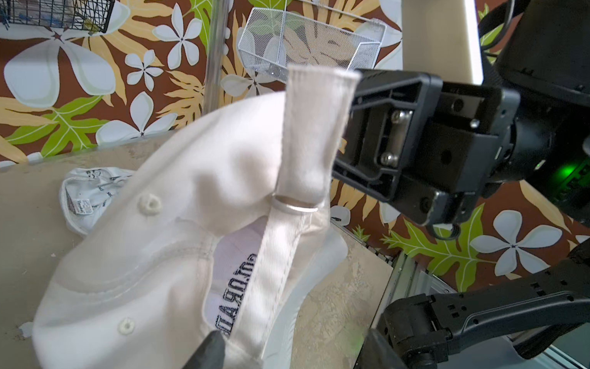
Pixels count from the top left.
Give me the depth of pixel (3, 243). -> It's 0.398 m away.
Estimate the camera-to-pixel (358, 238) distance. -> It's 0.748 m away.
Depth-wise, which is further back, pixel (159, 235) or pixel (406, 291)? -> Pixel (406, 291) is farther.
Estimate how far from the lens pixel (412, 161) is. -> The camera is 0.143 m from pixel (412, 161).
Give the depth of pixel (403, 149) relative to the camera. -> Around 0.138 m.
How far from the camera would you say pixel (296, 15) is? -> About 0.644 m.
